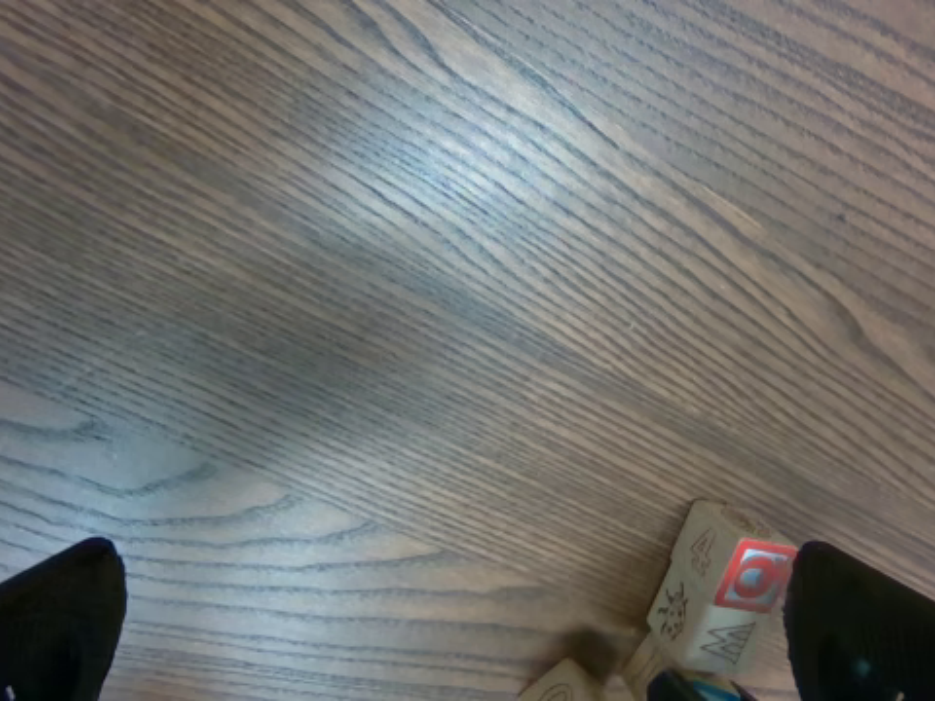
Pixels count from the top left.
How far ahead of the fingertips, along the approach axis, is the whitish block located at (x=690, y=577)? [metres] Looks like 0.118m.
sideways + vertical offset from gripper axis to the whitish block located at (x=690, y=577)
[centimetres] It's 9.9cm right and 12.1cm down in the gripper's frame.
